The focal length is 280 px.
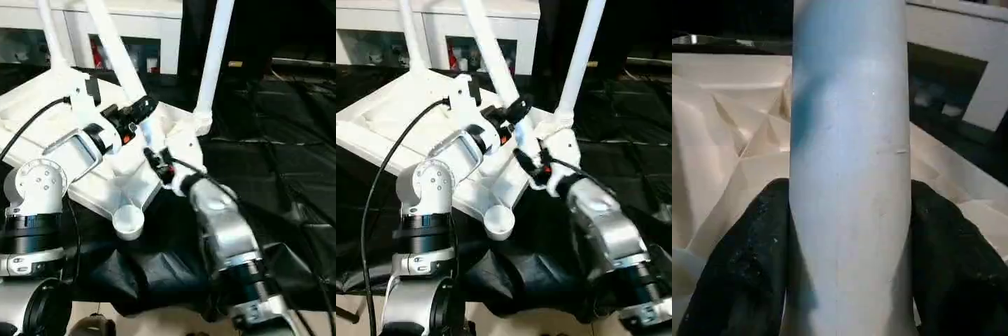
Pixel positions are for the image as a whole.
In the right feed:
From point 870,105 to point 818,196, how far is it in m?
0.031

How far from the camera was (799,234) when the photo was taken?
0.265 ft

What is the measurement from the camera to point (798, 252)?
80 mm

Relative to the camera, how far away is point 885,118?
0.273 feet

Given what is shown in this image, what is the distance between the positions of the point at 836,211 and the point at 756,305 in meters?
0.031

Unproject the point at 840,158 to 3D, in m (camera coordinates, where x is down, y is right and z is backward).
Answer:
(-0.003, 0.000, -0.079)

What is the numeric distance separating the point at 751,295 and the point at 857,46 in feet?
0.245

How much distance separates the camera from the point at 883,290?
0.075 meters

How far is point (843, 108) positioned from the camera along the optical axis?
81 mm

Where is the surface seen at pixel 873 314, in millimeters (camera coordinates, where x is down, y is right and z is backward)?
(40, 9, -74)

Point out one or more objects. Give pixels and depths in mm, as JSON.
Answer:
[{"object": "leg", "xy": [849, 175], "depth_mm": 78}]

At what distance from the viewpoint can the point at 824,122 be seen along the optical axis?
8.3 centimetres

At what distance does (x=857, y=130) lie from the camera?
0.263 feet

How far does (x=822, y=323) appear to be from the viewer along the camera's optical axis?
74 mm

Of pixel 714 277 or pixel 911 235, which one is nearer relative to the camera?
pixel 714 277

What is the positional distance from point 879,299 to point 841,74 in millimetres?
65

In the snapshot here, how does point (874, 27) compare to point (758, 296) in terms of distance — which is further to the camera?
point (874, 27)
